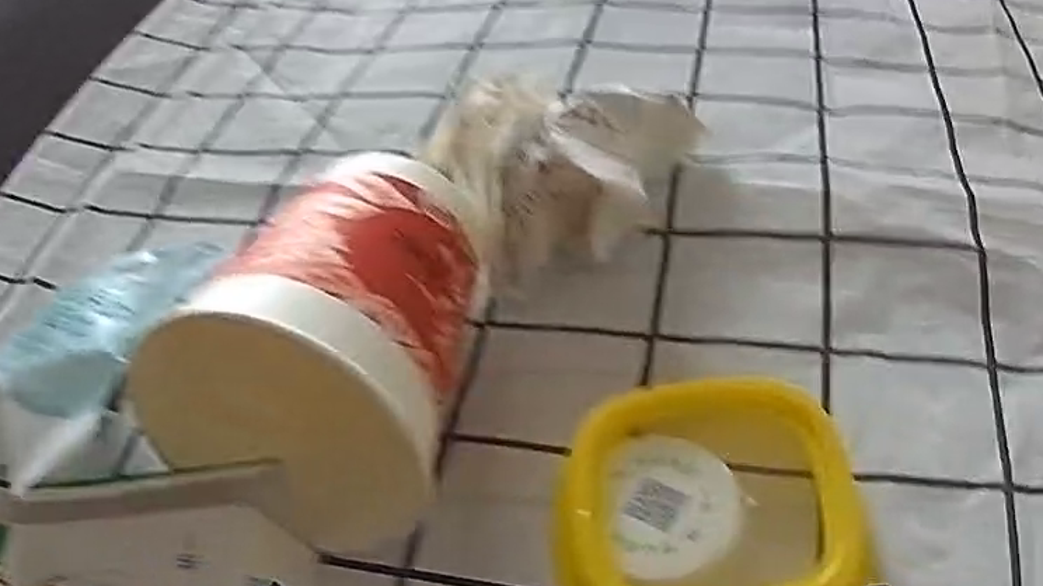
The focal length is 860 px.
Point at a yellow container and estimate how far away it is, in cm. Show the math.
Location: (705, 526)
Opposite edges: (554, 548), (863, 517)
Size in the image = √((863 - 554)² + (548 - 517)²) = 311 px
Actual size ≈ 6.5 cm
Depth = focal length × actual size / size in the image = 860 × 6.5 / 311 = 18.0 cm
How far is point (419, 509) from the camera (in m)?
0.179
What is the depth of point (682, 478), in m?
0.188
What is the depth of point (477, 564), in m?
0.193
